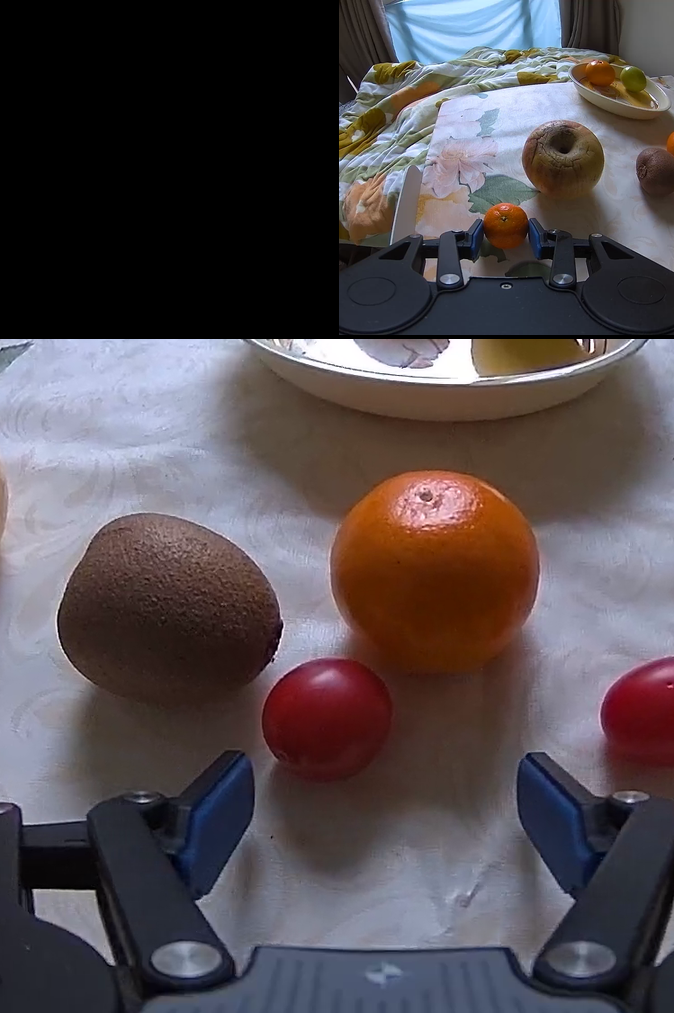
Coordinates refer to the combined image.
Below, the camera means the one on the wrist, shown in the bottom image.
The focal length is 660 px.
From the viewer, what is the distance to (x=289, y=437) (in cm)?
24.3

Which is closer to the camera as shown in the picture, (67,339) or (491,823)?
(491,823)

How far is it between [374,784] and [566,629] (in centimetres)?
7.4

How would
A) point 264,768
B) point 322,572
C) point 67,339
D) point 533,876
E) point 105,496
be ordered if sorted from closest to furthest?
point 533,876 < point 264,768 < point 322,572 < point 105,496 < point 67,339

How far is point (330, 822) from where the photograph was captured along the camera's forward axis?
166 millimetres

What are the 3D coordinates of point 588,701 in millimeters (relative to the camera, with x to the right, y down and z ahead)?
(69, 8, 177)

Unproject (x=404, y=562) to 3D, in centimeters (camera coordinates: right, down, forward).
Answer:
(1.6, -2.7, 16.0)

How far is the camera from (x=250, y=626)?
0.553 feet

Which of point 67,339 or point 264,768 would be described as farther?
point 67,339

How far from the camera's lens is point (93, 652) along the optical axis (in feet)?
0.549

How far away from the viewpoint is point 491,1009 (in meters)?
0.053

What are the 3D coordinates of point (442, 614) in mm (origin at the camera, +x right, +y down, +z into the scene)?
(25, -15, 160)

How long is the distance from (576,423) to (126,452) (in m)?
0.179

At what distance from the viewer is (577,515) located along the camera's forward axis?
8.38 inches

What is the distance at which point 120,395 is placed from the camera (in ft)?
0.884

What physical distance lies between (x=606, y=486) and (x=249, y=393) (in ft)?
0.489

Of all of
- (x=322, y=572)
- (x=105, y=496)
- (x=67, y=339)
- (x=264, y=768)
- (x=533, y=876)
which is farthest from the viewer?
(x=67, y=339)

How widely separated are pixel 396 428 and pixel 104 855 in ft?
0.669

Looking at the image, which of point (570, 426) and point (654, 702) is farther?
point (570, 426)

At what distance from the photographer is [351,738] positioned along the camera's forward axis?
0.158 m

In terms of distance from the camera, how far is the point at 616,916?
0.065m

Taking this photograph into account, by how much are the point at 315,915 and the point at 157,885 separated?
85 mm

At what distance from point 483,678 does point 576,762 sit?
3.5 cm
